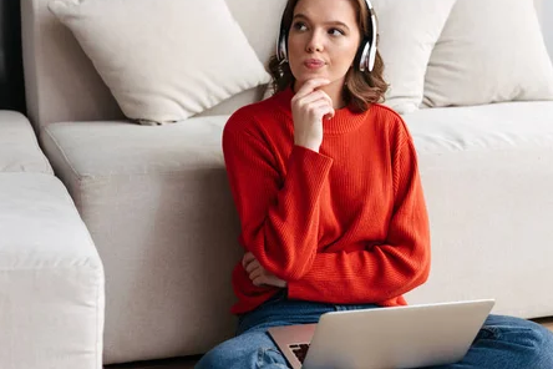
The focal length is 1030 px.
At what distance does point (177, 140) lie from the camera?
86.0 inches

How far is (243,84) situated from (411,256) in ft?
2.94

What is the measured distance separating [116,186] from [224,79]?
0.62 metres

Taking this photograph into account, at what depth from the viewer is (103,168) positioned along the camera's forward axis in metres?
1.96

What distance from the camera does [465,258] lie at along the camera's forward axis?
220cm

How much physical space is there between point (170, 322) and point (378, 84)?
0.63m

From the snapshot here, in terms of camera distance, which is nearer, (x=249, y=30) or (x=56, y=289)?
(x=56, y=289)

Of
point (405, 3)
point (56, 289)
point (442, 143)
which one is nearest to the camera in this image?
point (56, 289)

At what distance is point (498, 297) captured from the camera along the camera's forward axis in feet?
7.40

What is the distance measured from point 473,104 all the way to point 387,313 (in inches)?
52.2

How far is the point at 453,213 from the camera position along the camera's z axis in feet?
7.12

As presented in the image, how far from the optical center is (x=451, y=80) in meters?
2.70

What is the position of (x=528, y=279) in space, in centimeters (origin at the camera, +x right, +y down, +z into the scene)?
(56, 21, 227)

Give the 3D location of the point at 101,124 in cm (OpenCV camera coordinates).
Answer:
(-41, -14, 243)

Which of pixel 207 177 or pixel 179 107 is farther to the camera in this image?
pixel 179 107

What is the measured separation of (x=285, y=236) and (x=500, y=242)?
2.38 ft

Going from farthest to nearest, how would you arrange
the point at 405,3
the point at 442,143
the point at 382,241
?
the point at 405,3, the point at 442,143, the point at 382,241

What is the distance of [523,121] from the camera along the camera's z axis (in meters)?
2.40

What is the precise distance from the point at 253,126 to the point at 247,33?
0.90m

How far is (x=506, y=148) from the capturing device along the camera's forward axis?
7.26 ft

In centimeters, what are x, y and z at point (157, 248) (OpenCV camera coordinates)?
(-23, 12, 199)

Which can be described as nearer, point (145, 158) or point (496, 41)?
point (145, 158)

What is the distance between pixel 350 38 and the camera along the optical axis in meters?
1.76
